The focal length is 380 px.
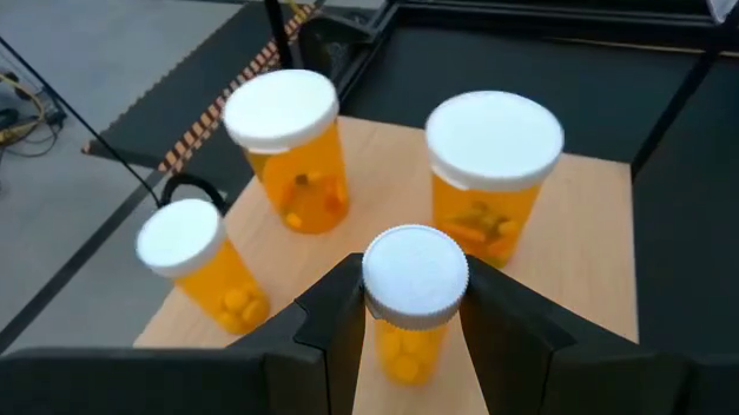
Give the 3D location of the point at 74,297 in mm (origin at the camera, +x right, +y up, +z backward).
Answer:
(-944, -289, -1222)

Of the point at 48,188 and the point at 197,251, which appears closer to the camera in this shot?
the point at 197,251

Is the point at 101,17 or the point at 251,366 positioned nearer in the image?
the point at 251,366

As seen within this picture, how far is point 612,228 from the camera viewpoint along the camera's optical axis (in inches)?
6.79

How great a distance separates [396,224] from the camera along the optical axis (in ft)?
0.615

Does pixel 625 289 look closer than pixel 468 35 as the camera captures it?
Yes

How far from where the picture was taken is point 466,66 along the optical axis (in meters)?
0.340

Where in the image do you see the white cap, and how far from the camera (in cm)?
(415,275), 9.2 cm

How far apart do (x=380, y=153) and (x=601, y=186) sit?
0.380 feet

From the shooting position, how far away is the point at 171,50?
2.207m

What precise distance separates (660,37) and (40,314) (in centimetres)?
162.6

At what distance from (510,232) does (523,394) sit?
0.090 metres

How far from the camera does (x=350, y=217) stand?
19.3 cm

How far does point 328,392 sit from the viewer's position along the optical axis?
0.064m

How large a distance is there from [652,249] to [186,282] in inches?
9.36

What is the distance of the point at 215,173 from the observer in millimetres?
1520

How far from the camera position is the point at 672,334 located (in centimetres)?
18.4

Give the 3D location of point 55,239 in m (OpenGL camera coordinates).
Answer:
(-1.138, -0.118, -1.386)
